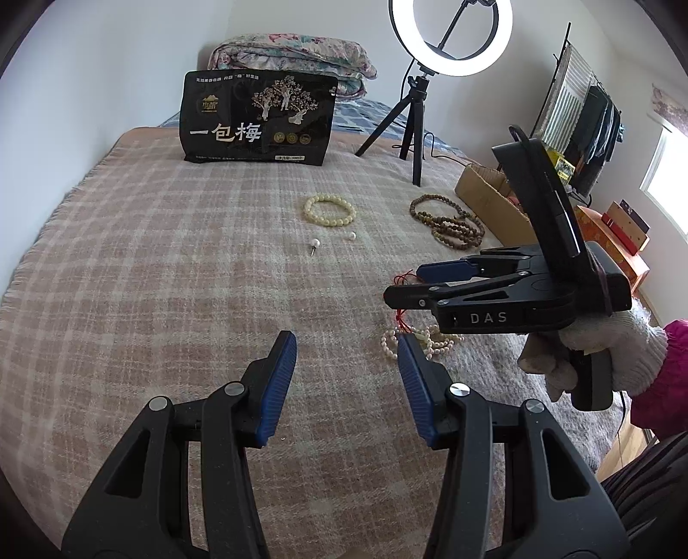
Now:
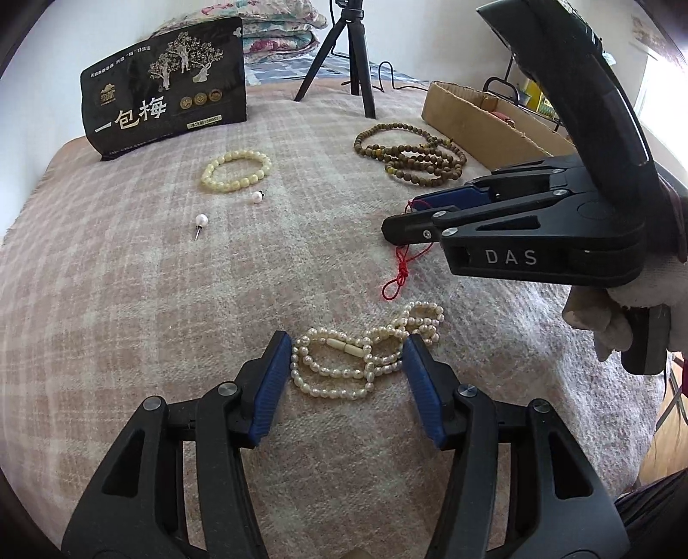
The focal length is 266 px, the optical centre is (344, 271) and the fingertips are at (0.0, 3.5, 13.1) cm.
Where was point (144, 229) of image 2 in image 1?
[263, 237]
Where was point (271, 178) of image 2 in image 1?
[356, 224]
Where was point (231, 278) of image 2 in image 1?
[343, 286]
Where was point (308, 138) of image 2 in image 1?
[377, 197]
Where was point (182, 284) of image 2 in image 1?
[307, 283]
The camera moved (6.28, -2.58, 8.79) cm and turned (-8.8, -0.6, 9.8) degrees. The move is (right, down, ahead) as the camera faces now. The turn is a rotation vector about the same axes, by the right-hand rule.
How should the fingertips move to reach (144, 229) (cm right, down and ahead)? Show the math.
Match in image 1: (263, 237)
Lens distortion: too large to triangulate
Estimated depth: about 15.2 cm
Right of the camera: about -14.6 cm
Down from the camera: about -3.0 cm
Offset = (right, down, depth) - fingertips = (-14.6, -3.0, 15.2) - (0.0, 3.5, 13.1) = (-14.6, -6.5, 2.1) cm
Is that point where the fingertips would close? no
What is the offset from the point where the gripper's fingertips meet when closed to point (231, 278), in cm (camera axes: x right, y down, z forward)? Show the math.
Match in image 1: (343, 286)
Lens distortion: small
Without the rotation = (343, 286) rotated by (8.8, 0.6, -9.8) degrees = (345, 245)
Shift in x = 345 - 231 = 114 px
Pixels from centre = 345 - 344 = 1 px
Depth = (focal length * move right - pixels from centre * move ahead) / shift = (266 * 6.28 - 1 * 8.79) / 114 = (1670.48 - 8.79) / 114 = 1661.69 / 114 = 14.6 cm
Right of the camera: about -6.6 cm
Down from the camera: about 0.4 cm
Offset = (right, down, depth) - fingertips = (-6.6, 0.4, 14.6) - (0.0, 3.5, 13.1) = (-6.6, -3.1, 1.5) cm
Is that point where the fingertips would close? no
